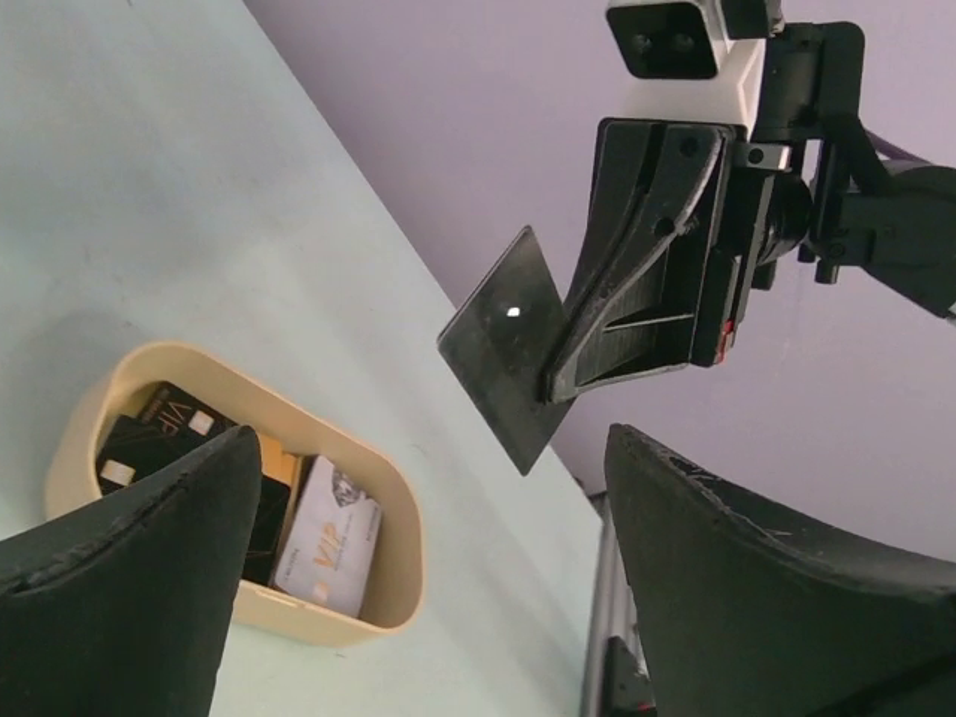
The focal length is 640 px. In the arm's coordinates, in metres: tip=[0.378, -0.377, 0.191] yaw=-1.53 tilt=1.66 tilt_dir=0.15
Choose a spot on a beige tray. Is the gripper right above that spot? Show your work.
Beige tray: pixel (172, 362)
Where the gripper would land: (41, 651)
Offset right in the picture ≈ -0.011 m, after correcting for the viewing angle (in raw pixels, the point is right of the landing spot)
Offset up in the picture ≈ 0.119 m
Picture right, in the arm's axes = (cos(yaw), sin(yaw)) = (cos(-1.53), sin(-1.53)) = (0.041, -0.999)
Picture up, in the arm's axes = (-sin(yaw), cos(yaw)) = (0.999, 0.041)
Move = offset right × picture right + offset up × picture up = -0.011 × (0.041, -0.999) + 0.119 × (0.999, 0.041) = (0.118, 0.016) m
Goal = tip + move = (0.378, -0.377) + (0.118, 0.016) = (0.496, -0.361) m
Length of the move = √(0.118² + 0.016²) = 0.119 m
Lined up (within 0.02 m)? 0.119 ≥ 0.02, so no
